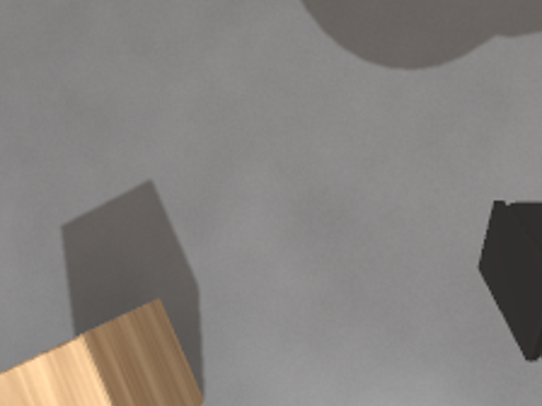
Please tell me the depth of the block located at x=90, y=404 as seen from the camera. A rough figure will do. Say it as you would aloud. fourteen centimetres
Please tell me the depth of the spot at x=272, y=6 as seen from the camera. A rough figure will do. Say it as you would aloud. seventeen centimetres
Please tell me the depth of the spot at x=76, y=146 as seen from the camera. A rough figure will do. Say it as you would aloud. nineteen centimetres
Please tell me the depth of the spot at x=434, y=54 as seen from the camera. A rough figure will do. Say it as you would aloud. sixteen centimetres
